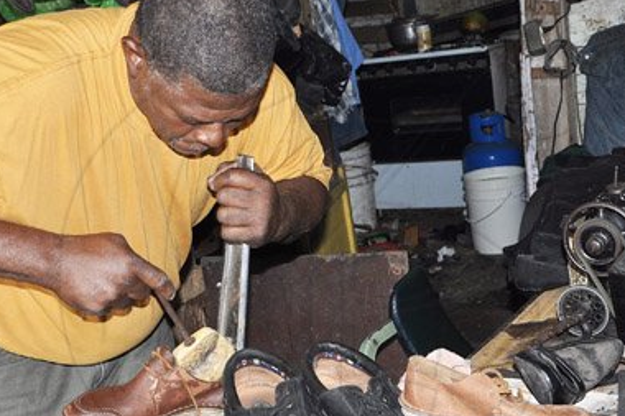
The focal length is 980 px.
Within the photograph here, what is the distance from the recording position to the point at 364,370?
7.77ft

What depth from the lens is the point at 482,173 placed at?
24.5 feet

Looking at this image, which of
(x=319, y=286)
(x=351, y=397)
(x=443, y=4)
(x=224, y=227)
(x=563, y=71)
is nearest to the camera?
(x=351, y=397)

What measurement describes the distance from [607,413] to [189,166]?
1.28 meters

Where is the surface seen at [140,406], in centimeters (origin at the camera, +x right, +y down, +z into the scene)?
(-42, 49, 237)

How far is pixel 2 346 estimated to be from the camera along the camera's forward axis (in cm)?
263

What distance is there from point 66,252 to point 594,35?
16.1 ft

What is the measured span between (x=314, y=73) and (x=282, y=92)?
91.2 inches

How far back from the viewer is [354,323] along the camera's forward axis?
377 centimetres

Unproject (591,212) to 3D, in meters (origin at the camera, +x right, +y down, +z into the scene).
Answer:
(0.84, 0.02, 2.98)

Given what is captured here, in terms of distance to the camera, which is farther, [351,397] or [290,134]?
[290,134]

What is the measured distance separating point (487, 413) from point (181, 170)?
111 centimetres

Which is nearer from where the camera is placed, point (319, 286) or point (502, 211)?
point (319, 286)

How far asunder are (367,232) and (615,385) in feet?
17.2

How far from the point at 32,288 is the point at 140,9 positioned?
2.51 feet

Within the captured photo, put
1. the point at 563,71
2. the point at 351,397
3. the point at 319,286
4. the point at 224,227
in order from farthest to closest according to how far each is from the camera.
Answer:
the point at 563,71 > the point at 319,286 > the point at 224,227 > the point at 351,397

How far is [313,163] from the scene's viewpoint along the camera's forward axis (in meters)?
3.06

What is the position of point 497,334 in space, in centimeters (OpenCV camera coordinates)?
(56, 38, 294)

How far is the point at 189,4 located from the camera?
2301 millimetres

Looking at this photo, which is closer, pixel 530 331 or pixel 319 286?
pixel 530 331

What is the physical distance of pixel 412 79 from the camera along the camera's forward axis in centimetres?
814

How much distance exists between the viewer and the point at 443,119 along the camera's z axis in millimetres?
8254

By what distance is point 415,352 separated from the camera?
308cm
